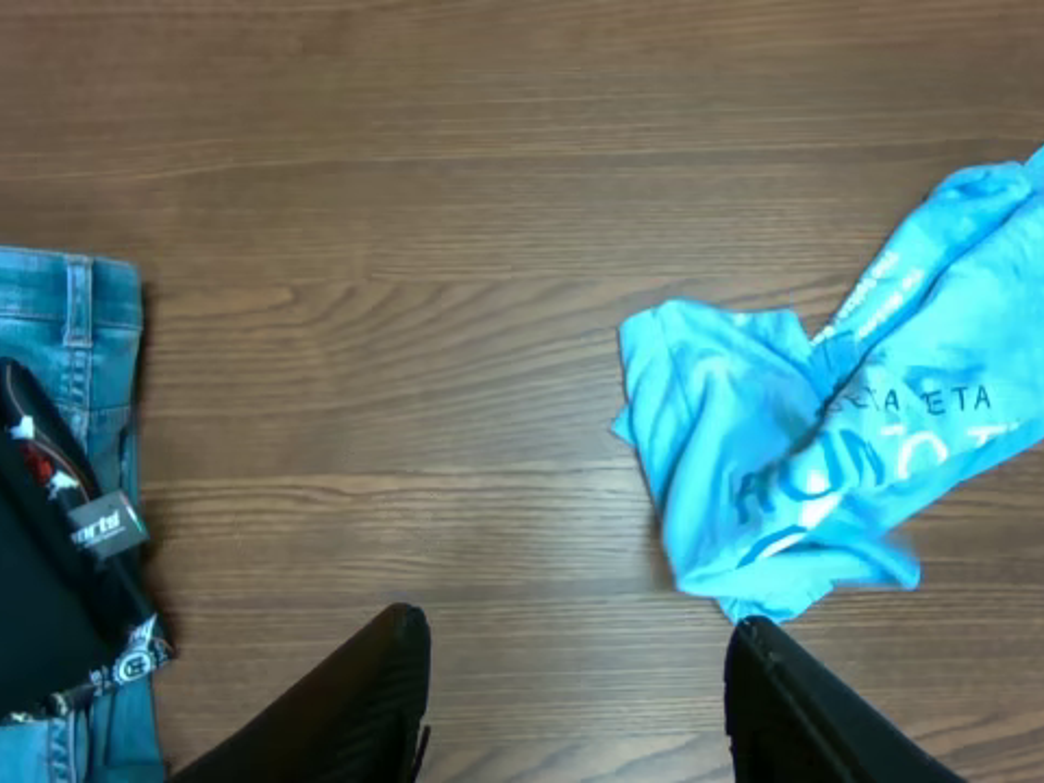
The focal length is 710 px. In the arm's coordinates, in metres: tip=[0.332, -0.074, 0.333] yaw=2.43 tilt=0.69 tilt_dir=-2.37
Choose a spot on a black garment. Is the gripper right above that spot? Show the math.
Black garment: pixel (3, 620)
Going straight down, the gripper lands at: (539, 575)
Gap right in the picture ≈ -0.236 m
Gap up in the picture ≈ -0.019 m
Picture right, in the arm's axes = (cos(yaw), sin(yaw)) = (cos(2.43), sin(2.43)) = (-0.757, 0.653)
Picture up, in the arm's axes = (-sin(yaw), cos(yaw)) = (-0.653, -0.757)
Move = gap right × picture right + gap up × picture up = -0.236 × (-0.757, 0.653) + (-0.019) × (-0.653, -0.757) = (0.191, -0.140) m
New position = tip + move = (0.332, -0.074) + (0.191, -0.140) = (0.523, -0.214) m
Distance to move = √(0.191² + (-0.140)²) = 0.237 m
Lined up (within 0.02 m)? 0.237 ≥ 0.02, so no
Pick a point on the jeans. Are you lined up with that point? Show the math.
Jeans: pixel (46, 303)
Going straight down, the gripper lands at: (539, 575)
Gap right in the picture ≈ -0.268 m
Gap up in the picture ≈ 0.141 m
Picture right, in the arm's axes = (cos(yaw), sin(yaw)) = (cos(2.43), sin(2.43)) = (-0.757, 0.653)
Picture up, in the arm's axes = (-sin(yaw), cos(yaw)) = (-0.653, -0.757)
Move = gap right × picture right + gap up × picture up = -0.268 × (-0.757, 0.653) + 0.141 × (-0.653, -0.757) = (0.111, -0.282) m
New position = tip + move = (0.332, -0.074) + (0.111, -0.282) = (0.443, -0.356) m
Distance to move = √(0.111² + (-0.282)²) = 0.303 m
Lined up (within 0.02 m)? 0.303 ≥ 0.02, so no
